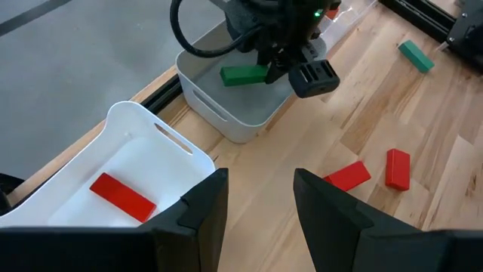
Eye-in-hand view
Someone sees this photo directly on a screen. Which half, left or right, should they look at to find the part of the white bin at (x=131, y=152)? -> Left.
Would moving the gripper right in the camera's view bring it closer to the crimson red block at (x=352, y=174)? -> Yes.
